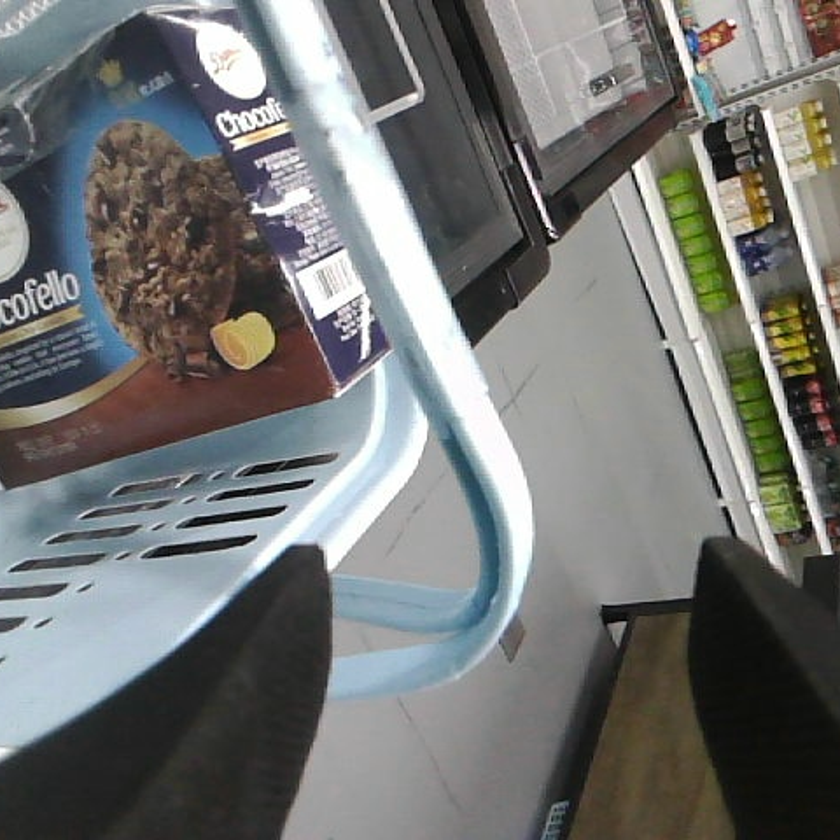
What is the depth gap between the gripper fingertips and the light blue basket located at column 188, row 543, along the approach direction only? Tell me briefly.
Approximately 136 mm.

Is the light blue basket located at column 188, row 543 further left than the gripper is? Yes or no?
Yes

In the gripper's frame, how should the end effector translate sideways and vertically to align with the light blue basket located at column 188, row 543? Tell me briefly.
Go 101 mm to the left and 76 mm down.

